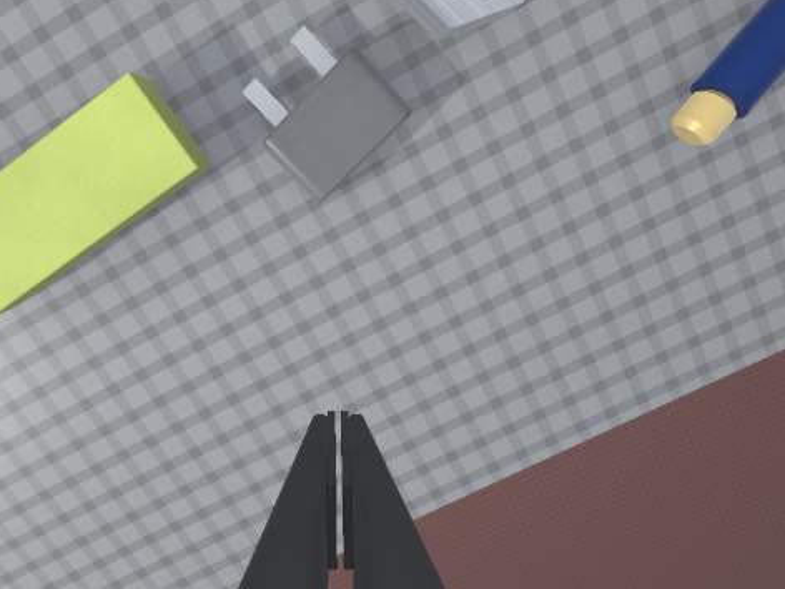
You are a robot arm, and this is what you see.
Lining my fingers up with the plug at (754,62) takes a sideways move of 5 in to the right.
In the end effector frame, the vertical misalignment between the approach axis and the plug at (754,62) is 3 in up.
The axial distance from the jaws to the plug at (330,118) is 3 in.
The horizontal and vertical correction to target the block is 3 in to the left and 2 in up.
